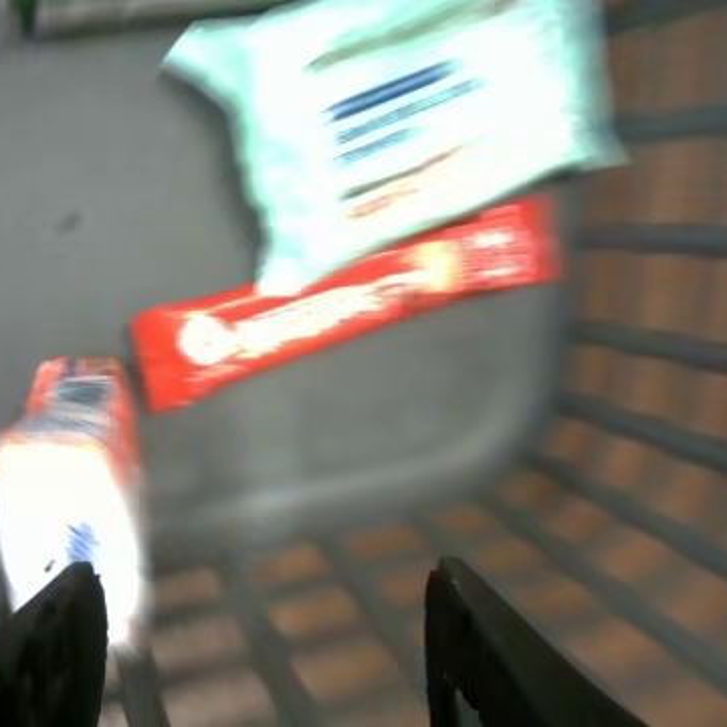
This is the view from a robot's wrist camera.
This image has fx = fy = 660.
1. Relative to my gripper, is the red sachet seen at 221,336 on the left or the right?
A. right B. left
B
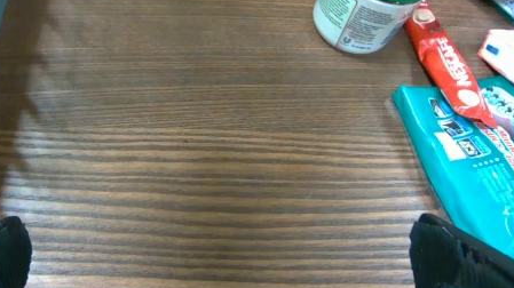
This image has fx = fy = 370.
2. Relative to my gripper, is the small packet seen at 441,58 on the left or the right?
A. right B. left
A
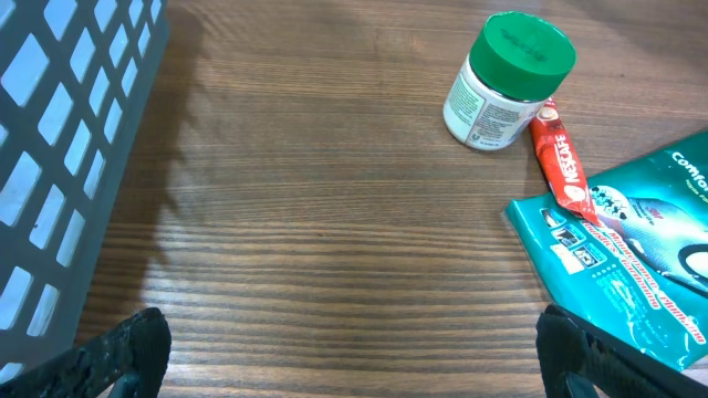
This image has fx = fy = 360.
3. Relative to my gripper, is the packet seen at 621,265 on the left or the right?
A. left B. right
B
